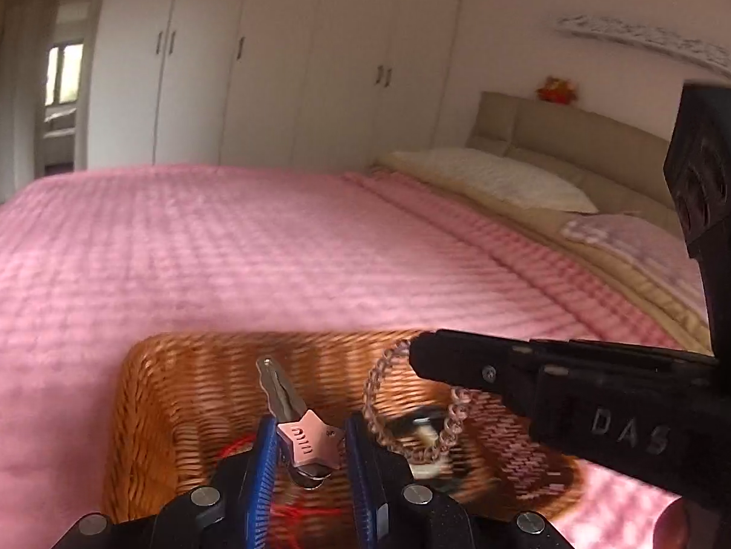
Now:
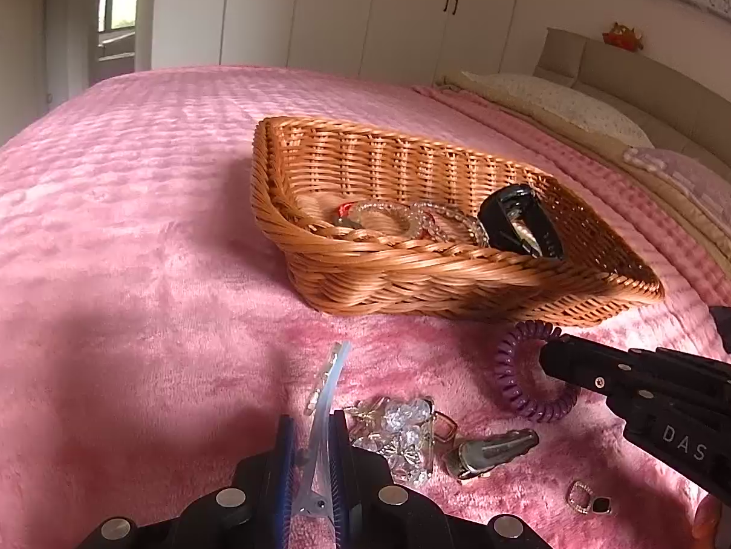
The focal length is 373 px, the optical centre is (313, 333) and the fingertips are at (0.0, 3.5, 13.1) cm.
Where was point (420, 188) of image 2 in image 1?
[318, 393]
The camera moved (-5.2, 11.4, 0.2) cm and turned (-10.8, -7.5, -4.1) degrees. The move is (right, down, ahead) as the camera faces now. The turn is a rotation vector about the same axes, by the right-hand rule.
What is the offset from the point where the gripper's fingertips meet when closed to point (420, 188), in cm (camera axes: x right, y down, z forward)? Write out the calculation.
Same point in image 1: (318, 393)
Lens distortion: too large to triangulate
Depth ≈ 29.0 cm
Right of the camera ≈ 9.0 cm
Down from the camera ≈ -12.2 cm
From the fingertips = (right, down, depth) - fingertips = (9.0, -12.2, 29.0) - (0.0, 3.5, 13.1) = (9.0, -15.7, 15.9) cm
Between the fingers? no
